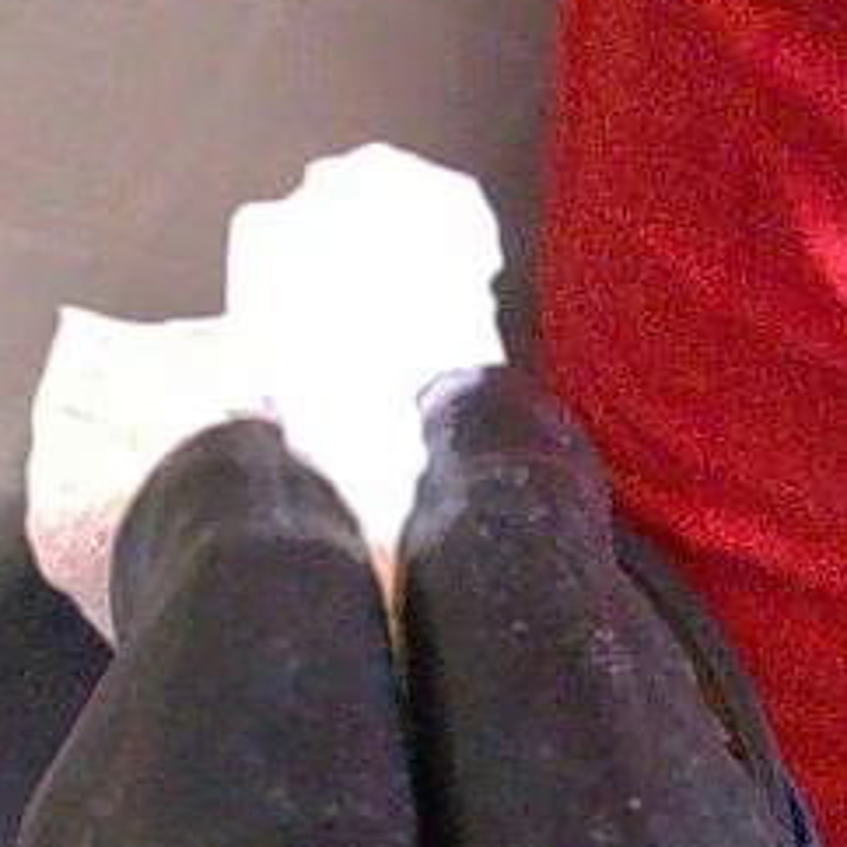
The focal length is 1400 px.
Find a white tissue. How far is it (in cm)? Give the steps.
Location: (358, 278)
Endpoints: (32, 434), (499, 340)
Size in pixels = √((499 − 32)² + (434 − 340)²) = 476 px
Real size ≈ 3.6 cm
Distance from the camera = focal length × real size ÷ size in pixels = 1400 × 3.6 ÷ 476 = 10.6 cm
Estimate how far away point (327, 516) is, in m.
0.075
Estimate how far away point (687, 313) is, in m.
0.381
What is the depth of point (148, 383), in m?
0.100
